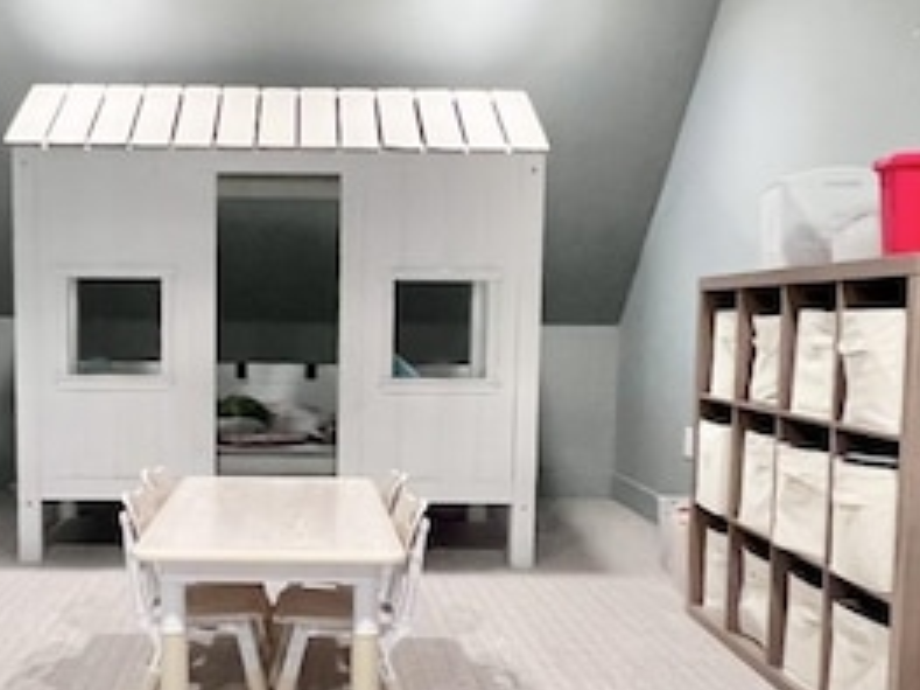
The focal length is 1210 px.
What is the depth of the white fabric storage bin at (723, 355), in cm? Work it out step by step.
Opposite edges: (726, 307), (722, 401)
True size: about 37.3 cm
Size in the image = sqrt((726 - 722)^2 + (401 - 307)^2) = 94 px
Distance = focal length * true size / size in the image = 1210 * 37.3 / 94 = 480.1 cm
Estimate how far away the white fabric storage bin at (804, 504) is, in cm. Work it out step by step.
Opposite edges: (804, 447), (797, 556)
True size: about 34.9 cm
Size in the image = sqrt((804 - 797)^2 + (556 - 447)^2) = 109 px
Distance = focal length * true size / size in the image = 1210 * 34.9 / 109 = 387.4 cm
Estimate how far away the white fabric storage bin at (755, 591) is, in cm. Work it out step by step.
Opposite edges: (755, 554), (751, 640)
True size: about 32.1 cm
Size in the image = sqrt((755 - 751)^2 + (640 - 554)^2) = 86 px
Distance = focal length * true size / size in the image = 1210 * 32.1 / 86 = 451.6 cm
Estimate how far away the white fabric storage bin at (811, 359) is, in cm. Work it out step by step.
Opposite edges: (820, 308), (811, 420)
True size: about 34.5 cm
Size in the image = sqrt((820 - 811)^2 + (420 - 308)^2) = 112 px
Distance = focal length * true size / size in the image = 1210 * 34.5 / 112 = 372.7 cm
